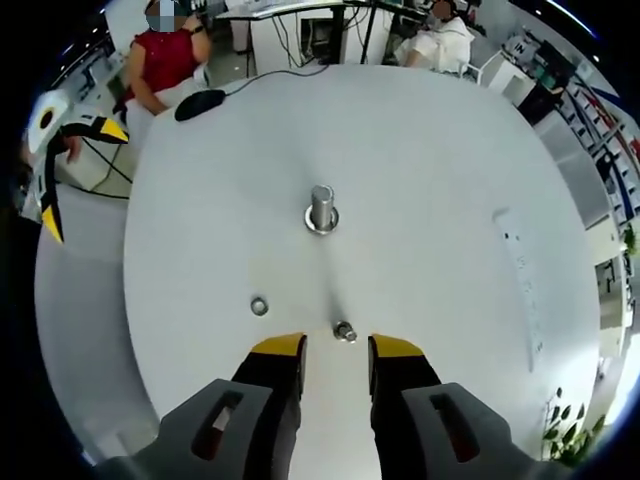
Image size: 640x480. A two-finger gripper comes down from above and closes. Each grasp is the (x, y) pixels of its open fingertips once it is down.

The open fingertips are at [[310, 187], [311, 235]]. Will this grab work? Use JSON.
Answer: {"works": true}

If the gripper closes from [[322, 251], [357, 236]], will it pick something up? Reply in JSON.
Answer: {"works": false, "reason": "misses"}

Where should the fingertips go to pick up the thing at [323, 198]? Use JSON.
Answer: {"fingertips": [[300, 209], [342, 212]]}

